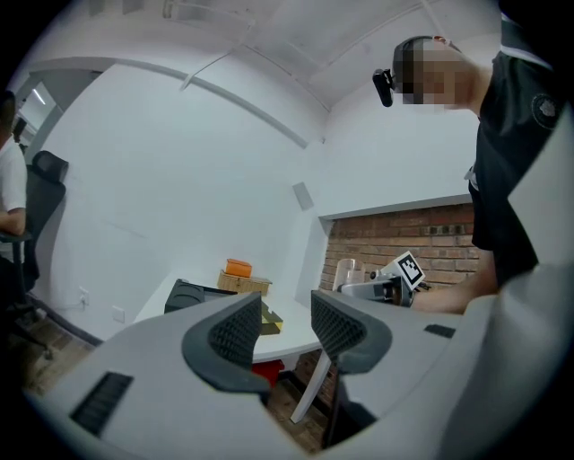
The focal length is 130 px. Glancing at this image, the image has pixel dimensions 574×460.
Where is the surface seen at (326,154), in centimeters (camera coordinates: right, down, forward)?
(37.5, -72.4, 118.5)

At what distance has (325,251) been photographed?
106.3 centimetres

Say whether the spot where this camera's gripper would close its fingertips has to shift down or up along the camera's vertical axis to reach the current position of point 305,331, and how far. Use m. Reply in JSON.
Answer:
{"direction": "down", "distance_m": 0.365}

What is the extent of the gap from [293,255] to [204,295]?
724mm

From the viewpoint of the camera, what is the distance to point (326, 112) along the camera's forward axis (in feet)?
4.618

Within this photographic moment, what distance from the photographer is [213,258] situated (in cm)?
76.8

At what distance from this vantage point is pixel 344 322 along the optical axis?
0.203 feet

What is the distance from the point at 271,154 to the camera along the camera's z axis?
1019 mm

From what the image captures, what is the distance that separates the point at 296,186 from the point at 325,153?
19.17 inches

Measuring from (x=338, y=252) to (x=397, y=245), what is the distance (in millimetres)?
411

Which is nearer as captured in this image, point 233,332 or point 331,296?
point 233,332

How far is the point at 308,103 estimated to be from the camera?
4.073 ft

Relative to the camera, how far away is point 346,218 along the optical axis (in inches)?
39.16

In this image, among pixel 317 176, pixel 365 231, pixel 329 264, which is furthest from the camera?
pixel 317 176

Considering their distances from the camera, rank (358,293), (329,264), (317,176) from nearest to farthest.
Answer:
(358,293), (329,264), (317,176)

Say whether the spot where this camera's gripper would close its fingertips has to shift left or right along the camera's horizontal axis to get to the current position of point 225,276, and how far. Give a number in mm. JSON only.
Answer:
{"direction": "left", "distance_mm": 347}

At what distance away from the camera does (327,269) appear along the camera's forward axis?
984 mm

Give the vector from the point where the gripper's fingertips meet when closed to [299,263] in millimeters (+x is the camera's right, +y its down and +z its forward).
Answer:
(79, 199, 854)

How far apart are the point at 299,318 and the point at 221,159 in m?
1.066

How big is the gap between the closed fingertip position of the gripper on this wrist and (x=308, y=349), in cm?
43.6

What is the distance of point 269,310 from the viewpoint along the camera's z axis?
0.512 m

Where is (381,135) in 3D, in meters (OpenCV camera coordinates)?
(0.684, -0.680, 0.747)

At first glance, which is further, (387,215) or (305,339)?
(387,215)

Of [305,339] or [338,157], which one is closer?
[305,339]

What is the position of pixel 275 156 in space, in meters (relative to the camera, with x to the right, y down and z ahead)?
(-0.094, -0.597, 1.039)

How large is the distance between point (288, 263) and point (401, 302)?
2.959 ft

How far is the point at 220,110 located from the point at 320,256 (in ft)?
4.576
